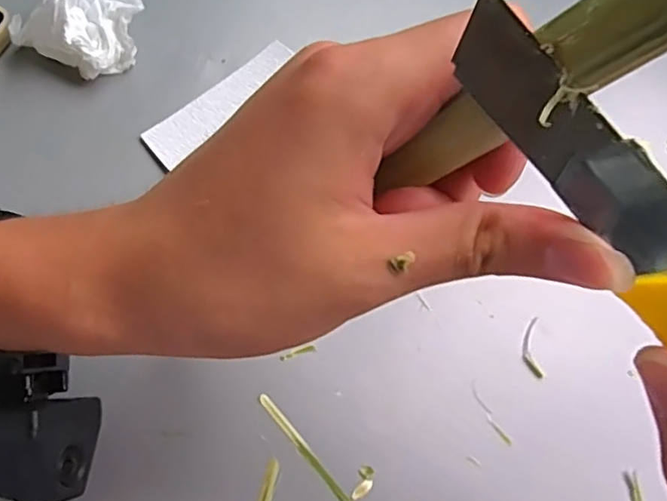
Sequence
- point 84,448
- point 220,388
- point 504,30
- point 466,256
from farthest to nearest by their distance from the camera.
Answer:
point 220,388, point 84,448, point 466,256, point 504,30

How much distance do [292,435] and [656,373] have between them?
0.15m

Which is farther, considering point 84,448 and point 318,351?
point 318,351

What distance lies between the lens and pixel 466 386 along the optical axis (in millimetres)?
297

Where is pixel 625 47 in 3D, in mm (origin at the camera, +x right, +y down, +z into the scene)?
(58, -43, 132)

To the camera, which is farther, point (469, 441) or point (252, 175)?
point (469, 441)

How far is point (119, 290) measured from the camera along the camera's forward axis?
0.508 feet

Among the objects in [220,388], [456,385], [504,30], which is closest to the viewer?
[504,30]

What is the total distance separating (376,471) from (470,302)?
0.09 m

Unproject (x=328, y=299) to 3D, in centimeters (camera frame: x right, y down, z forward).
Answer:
(-0.2, 1.1, 15.4)

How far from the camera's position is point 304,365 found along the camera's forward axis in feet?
0.92

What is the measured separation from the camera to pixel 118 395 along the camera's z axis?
25.2 centimetres

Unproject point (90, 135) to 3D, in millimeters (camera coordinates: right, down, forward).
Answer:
(-143, -67, 324)

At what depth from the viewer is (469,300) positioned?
0.31 metres

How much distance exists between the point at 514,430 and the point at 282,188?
0.638 feet

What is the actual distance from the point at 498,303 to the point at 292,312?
0.599ft

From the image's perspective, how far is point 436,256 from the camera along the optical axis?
0.16m

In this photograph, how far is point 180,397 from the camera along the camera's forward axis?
26.1 centimetres

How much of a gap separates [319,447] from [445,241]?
144 mm

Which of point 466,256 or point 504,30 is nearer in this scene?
point 504,30

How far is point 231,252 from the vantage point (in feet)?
0.48

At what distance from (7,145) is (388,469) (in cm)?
24.7

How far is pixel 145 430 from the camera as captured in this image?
25.1cm
